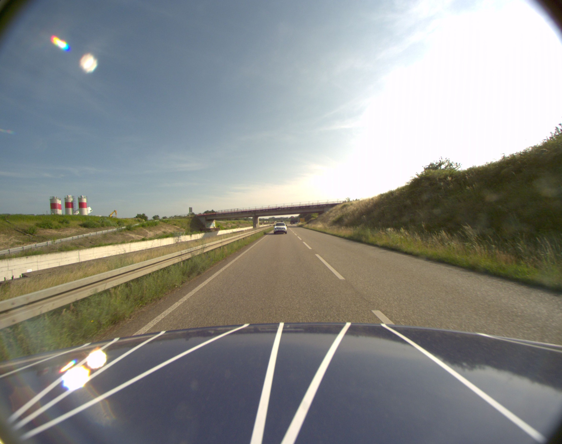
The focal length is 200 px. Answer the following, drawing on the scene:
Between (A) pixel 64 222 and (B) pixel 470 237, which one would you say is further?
(A) pixel 64 222

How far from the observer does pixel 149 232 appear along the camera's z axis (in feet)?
211

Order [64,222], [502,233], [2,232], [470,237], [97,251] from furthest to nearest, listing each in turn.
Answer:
[64,222] → [2,232] → [97,251] → [470,237] → [502,233]

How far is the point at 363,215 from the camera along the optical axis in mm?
29037

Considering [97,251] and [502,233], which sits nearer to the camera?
[502,233]

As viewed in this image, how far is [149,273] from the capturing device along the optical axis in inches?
186

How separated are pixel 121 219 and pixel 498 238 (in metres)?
90.2

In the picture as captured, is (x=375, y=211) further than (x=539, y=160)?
Yes

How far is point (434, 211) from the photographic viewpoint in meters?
15.5

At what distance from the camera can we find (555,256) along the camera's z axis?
6262mm

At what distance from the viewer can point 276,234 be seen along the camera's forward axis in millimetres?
27071

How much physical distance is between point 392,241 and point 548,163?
8342 millimetres

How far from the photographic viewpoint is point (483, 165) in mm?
15064

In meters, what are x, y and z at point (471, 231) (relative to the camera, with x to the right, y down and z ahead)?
(9.89, 0.40, 10.33)

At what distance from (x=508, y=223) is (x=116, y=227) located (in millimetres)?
80946

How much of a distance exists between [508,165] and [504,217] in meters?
6.11

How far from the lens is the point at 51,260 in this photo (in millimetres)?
26536

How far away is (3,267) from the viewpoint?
72.1ft

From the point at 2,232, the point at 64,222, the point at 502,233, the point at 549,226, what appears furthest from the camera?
the point at 64,222

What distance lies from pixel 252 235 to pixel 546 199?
18510mm

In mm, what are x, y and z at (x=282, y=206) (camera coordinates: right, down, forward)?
(56, -6800, 75699)

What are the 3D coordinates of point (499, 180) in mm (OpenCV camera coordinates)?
(13635, -2747, 12355)

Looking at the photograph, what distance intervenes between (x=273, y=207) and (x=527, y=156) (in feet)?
228
